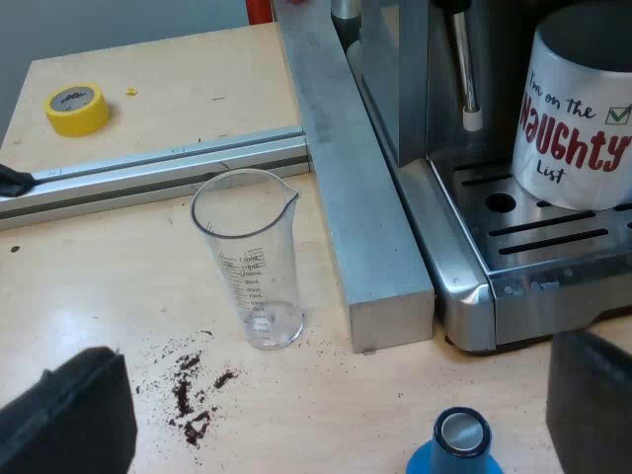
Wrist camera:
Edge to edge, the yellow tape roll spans 54 millimetres.
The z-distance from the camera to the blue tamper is 262 millimetres.
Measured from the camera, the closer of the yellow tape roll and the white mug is the white mug.
